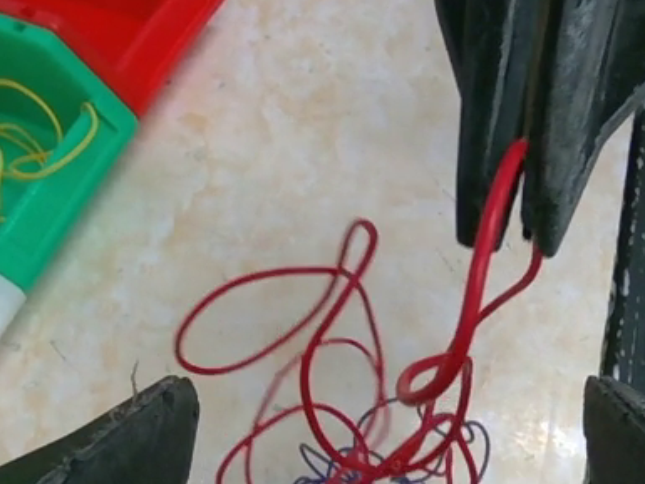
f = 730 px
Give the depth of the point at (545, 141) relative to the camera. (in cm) 8.8
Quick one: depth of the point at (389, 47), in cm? 51.7
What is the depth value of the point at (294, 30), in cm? 52.1
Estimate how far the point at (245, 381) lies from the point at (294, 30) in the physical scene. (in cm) 25.9
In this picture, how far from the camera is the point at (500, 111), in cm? 8.9
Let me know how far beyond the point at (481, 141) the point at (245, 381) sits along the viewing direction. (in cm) 29.7
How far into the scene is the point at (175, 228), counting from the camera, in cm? 43.4
